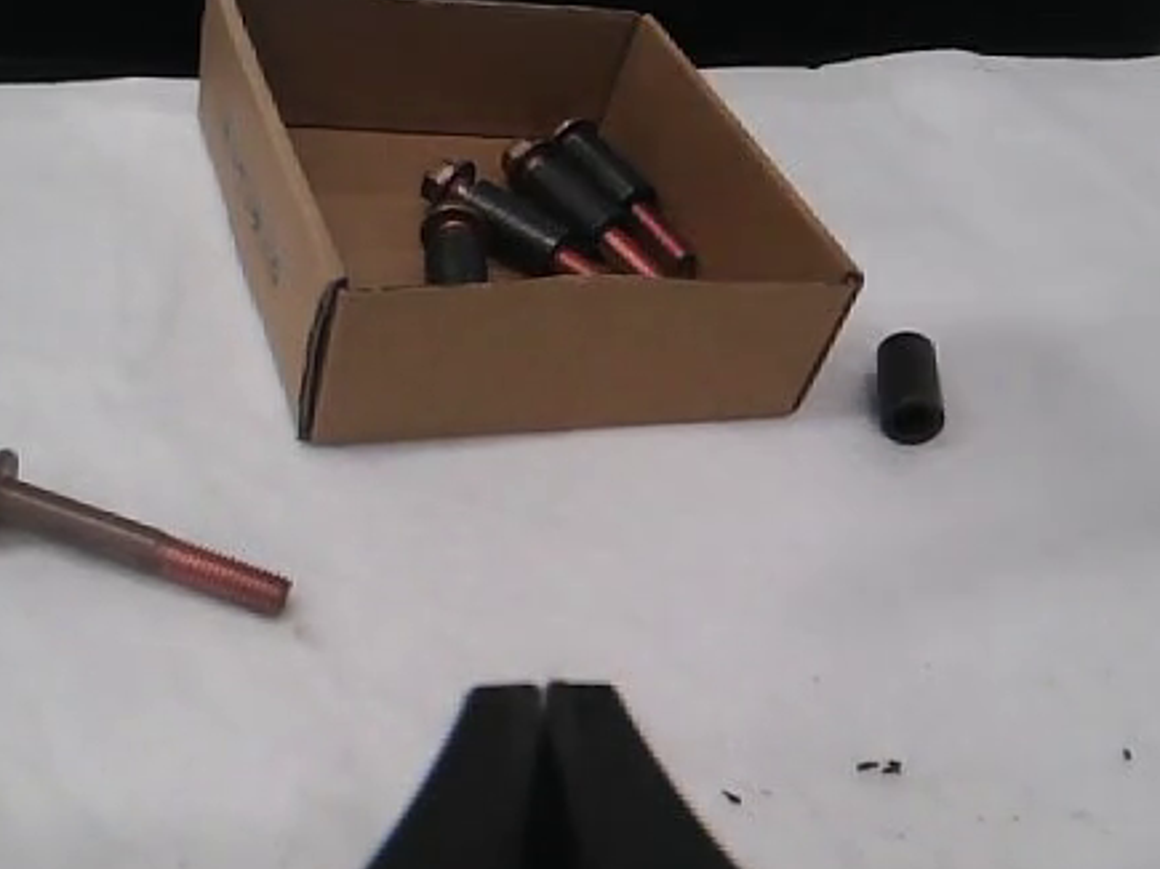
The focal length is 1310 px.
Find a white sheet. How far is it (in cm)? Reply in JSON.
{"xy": [20, 801], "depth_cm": 24.5}
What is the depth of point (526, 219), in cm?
40.2
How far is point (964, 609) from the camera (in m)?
0.345
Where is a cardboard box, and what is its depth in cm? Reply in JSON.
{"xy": [340, 91], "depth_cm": 43.2}
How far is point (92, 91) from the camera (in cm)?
42.3
